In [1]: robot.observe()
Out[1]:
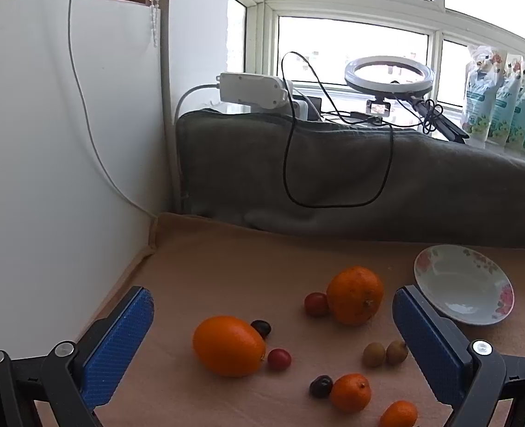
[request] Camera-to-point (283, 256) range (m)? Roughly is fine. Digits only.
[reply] 0.44
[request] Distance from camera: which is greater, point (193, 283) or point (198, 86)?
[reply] point (198, 86)
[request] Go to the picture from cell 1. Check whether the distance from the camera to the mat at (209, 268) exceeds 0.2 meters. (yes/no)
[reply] yes
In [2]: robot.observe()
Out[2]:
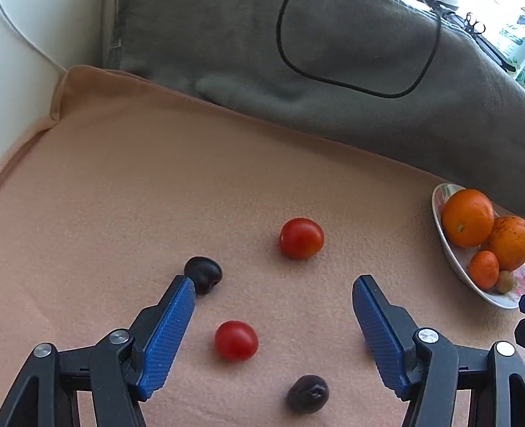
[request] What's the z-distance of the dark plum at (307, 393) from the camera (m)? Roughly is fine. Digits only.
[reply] 0.13
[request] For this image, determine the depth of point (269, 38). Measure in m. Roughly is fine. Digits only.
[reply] 0.23
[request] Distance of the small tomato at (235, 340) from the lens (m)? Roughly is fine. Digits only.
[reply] 0.15
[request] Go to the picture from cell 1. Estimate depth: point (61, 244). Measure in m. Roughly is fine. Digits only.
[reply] 0.25
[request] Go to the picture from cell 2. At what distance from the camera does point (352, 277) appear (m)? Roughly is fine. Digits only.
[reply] 0.21
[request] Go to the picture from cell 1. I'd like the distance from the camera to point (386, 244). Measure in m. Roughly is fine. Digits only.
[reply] 0.44
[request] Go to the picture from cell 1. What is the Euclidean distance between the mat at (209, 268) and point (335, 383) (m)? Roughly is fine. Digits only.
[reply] 0.25
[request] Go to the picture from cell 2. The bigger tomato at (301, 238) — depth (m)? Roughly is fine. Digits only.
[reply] 0.20
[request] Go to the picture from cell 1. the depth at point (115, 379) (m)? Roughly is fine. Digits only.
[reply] 0.07
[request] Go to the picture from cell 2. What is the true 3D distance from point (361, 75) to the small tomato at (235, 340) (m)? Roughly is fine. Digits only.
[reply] 0.26
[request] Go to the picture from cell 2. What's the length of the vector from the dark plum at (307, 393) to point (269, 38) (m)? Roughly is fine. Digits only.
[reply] 0.28
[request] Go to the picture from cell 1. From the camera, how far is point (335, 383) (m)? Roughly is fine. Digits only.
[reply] 0.23
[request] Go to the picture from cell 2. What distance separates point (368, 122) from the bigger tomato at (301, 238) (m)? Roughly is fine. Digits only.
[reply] 0.16
